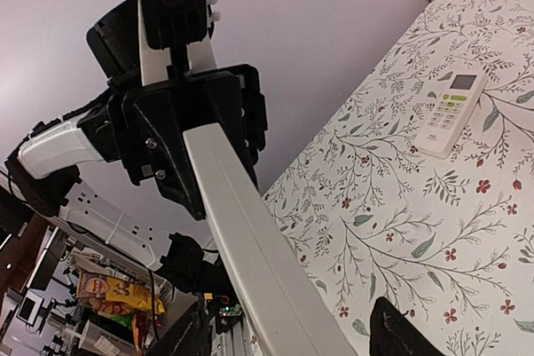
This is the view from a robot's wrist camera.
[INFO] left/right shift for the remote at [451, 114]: Right 209 millimetres.
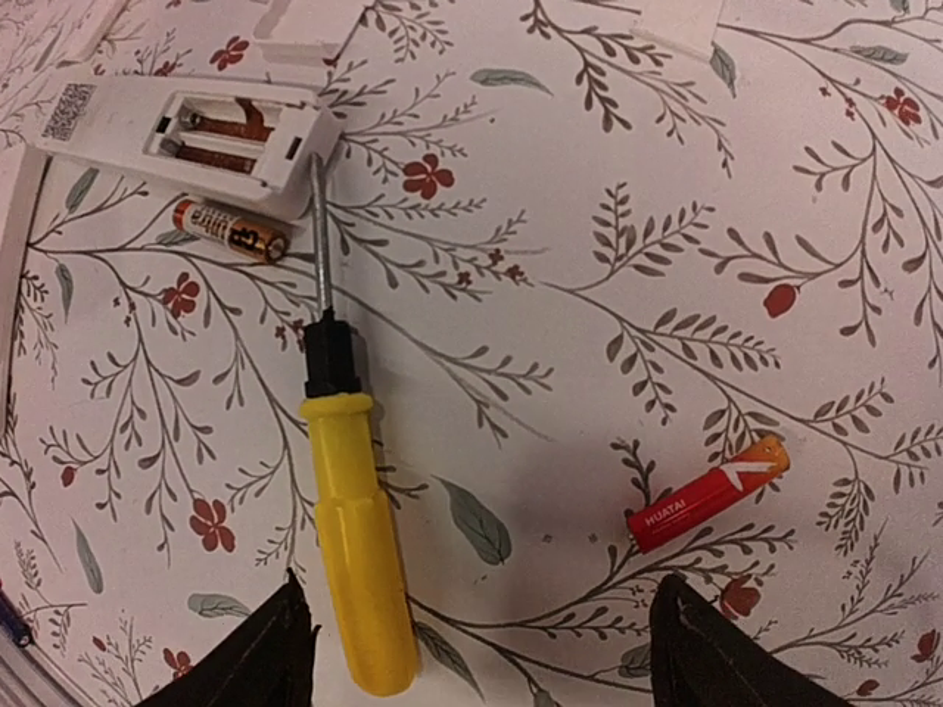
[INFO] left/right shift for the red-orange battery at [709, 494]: Right 54 millimetres.
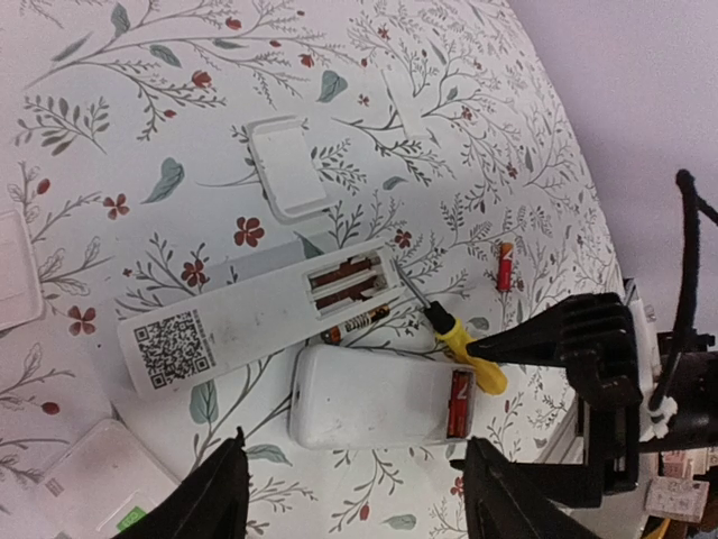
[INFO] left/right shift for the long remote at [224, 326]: Left 56 millimetres.
